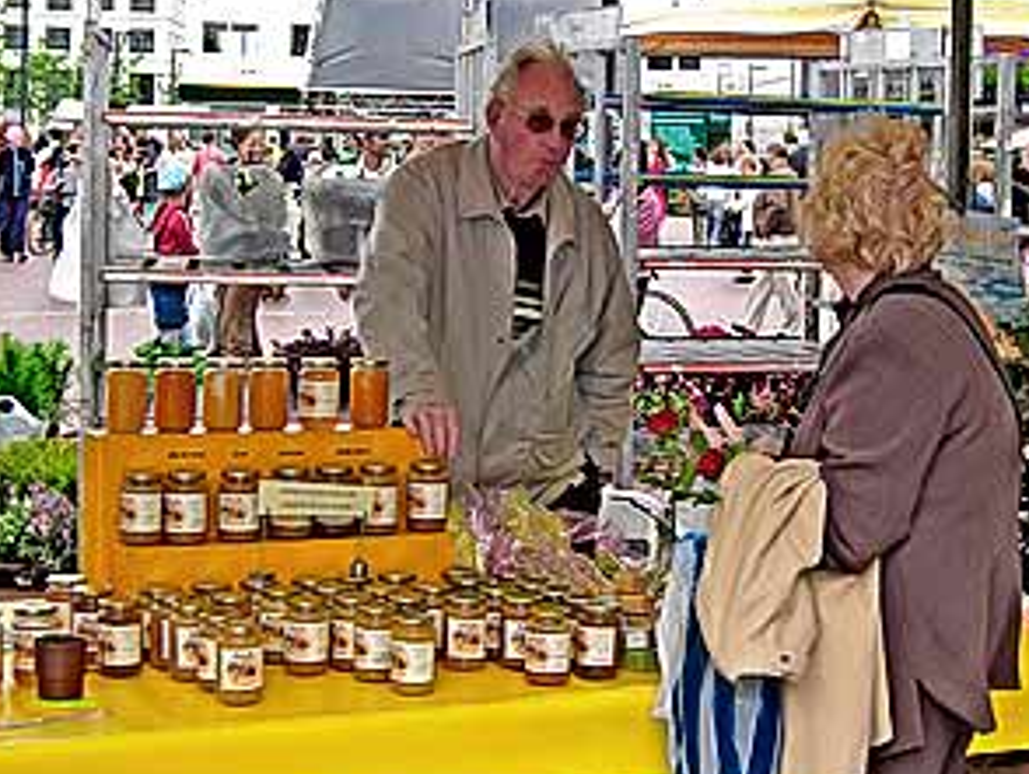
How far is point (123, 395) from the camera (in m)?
4.457
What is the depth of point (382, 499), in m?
4.516
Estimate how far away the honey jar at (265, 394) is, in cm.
455.5
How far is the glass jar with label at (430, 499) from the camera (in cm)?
457.0
